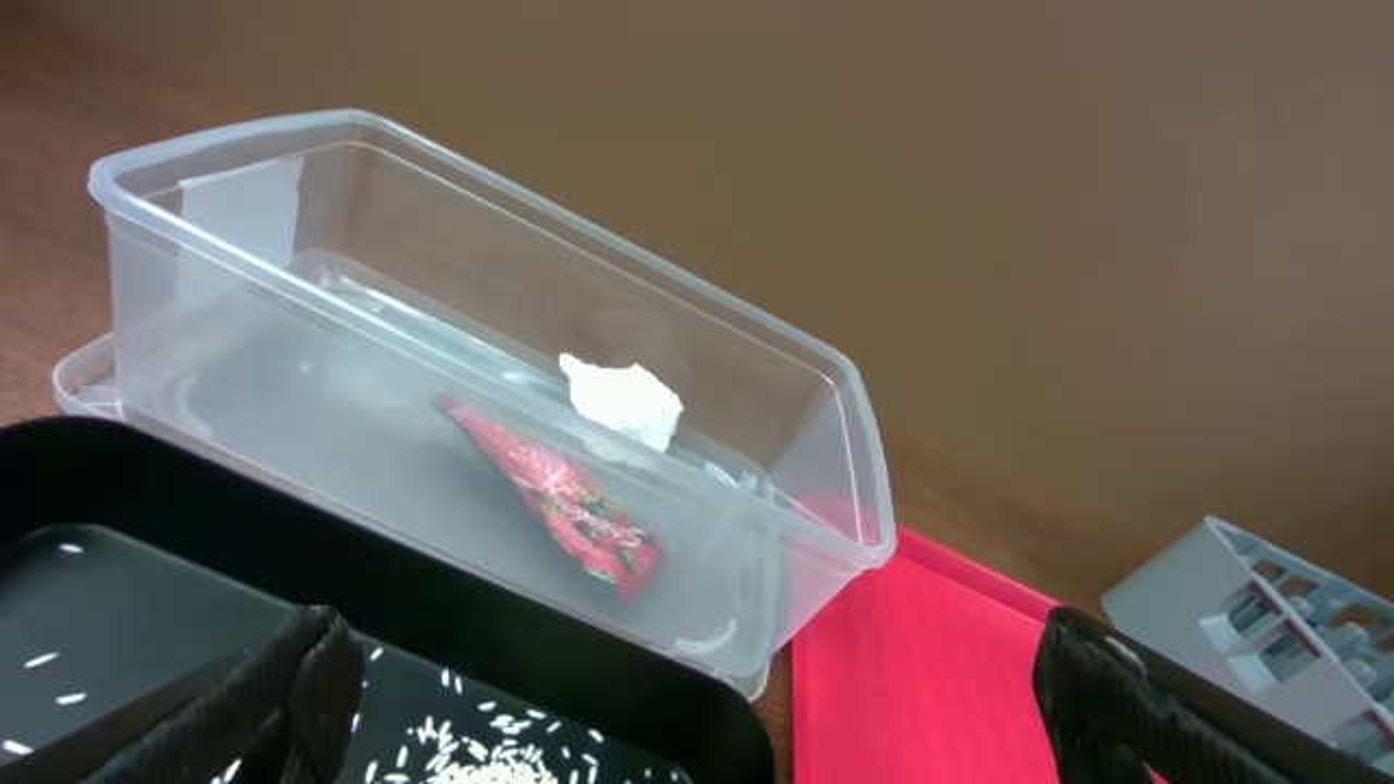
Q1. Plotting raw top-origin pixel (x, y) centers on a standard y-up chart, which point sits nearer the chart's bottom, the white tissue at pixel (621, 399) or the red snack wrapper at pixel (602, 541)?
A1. the white tissue

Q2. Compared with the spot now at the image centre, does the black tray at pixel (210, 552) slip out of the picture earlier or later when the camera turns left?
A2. later

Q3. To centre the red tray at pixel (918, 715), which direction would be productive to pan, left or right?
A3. right

